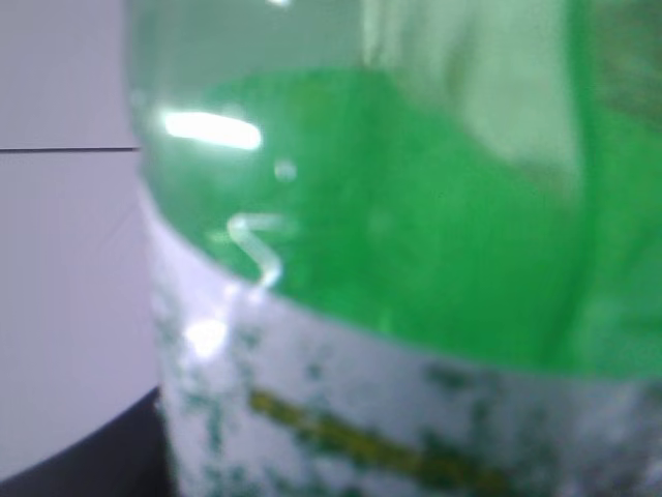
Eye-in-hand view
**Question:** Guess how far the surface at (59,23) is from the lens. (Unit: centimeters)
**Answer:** Depth: 33.9 cm.

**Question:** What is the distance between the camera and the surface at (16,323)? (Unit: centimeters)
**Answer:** It's roughly 40.0 cm from the lens.

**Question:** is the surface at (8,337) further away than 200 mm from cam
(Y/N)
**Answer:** Y

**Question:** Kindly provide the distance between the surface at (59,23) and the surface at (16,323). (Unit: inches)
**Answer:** They're about 9.0 in apart.

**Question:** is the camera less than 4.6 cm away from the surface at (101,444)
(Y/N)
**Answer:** N

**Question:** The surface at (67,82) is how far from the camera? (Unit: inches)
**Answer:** Depth: 13.8 in.

